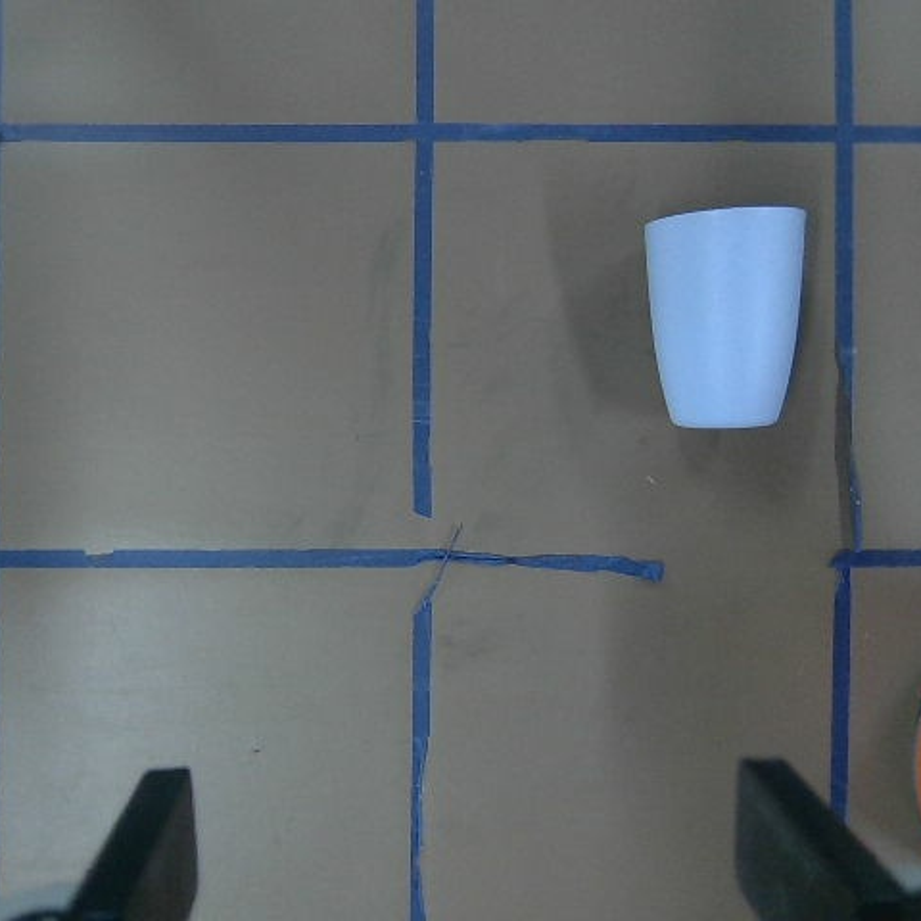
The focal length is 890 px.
The end effector points straight at the cup located at 724,267 after shifting 14.8 cm to the right and 12.4 cm up.
The forward offset of the cup located at 724,267 from the gripper's fingertips along the tool axis is 29.3 cm.
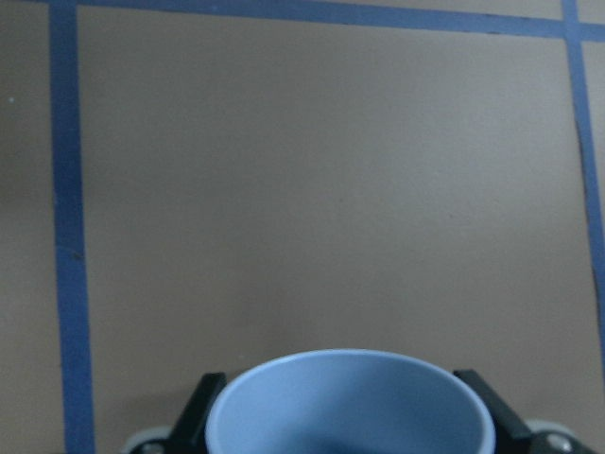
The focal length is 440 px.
The end effector points straight at the cup after shifting 0.5 cm to the left and 0.5 cm down.
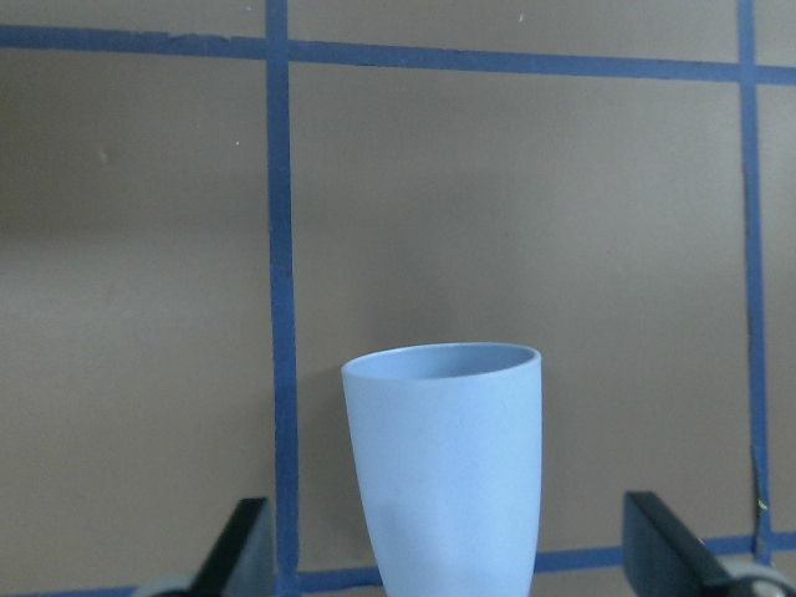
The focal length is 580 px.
The end effector points straight at the cup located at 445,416 after shifting 0.4 cm to the right and 1.3 cm up.
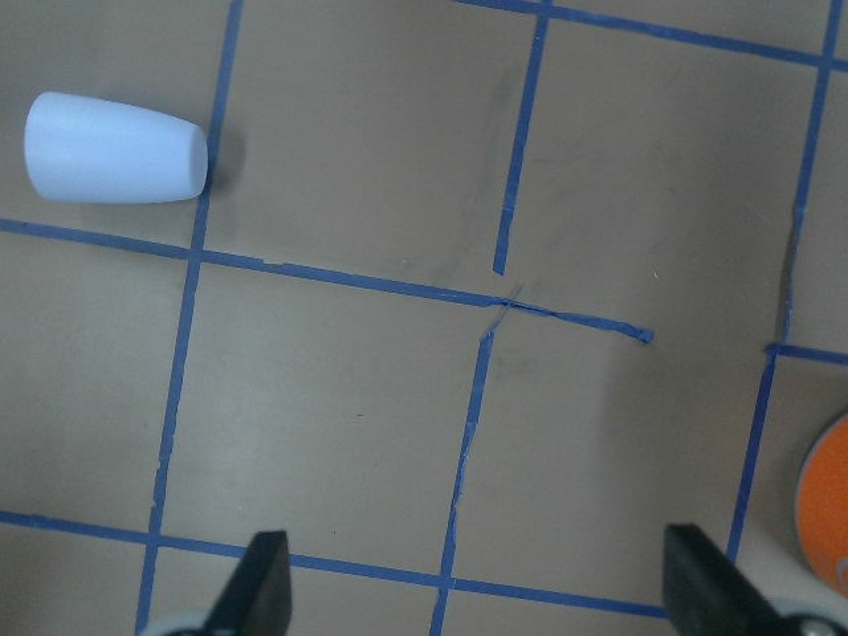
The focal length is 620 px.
The end effector points straight at the cup located at 93,151 after shifting 24.6 cm to the left and 14.6 cm up.
